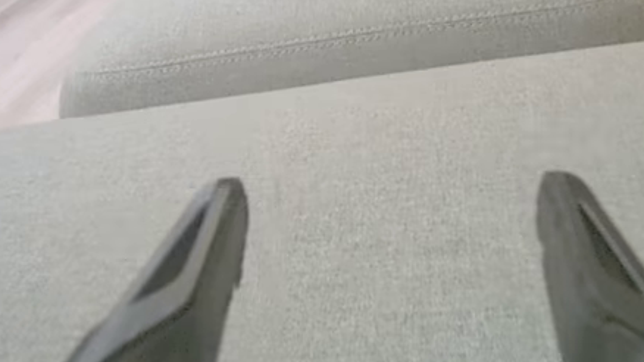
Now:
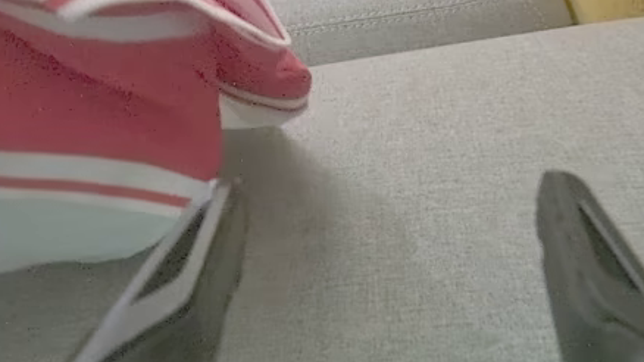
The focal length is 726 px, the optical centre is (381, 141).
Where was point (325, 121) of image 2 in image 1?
[457, 130]
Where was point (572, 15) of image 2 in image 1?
out of view
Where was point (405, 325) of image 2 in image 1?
out of view
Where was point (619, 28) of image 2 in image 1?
out of view
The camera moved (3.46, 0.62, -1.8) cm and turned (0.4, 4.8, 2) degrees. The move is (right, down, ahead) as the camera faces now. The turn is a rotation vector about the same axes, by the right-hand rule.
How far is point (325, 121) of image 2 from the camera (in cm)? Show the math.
Match in image 1: (457, 130)
Lens distortion: small
Without the rotation = (457, 130) rotated by (-0.4, -4.8, -2) degrees = (396, 134)
Shift in x = 396 - 325 = 71 px
Pixels from centre = 396 - 381 = 15 px
Depth = (focal length * move right - pixels from centre * move ahead) / shift = (726 * 3.46 - 15 * (-1.8)) / 71 = (2511.96 - (-27)) / 71 = 2538.96 / 71 = 35.8 cm
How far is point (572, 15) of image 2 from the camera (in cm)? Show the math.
Match in image 1: out of view, so can't triangulate
Estimated depth ~ 65.9 cm
